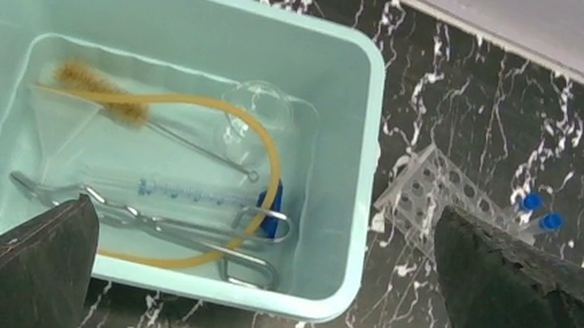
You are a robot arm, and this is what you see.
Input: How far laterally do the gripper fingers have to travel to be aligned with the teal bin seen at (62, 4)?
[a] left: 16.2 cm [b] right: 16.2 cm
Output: a
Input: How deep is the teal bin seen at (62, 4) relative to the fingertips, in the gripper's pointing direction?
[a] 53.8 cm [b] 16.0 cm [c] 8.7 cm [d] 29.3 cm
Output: d
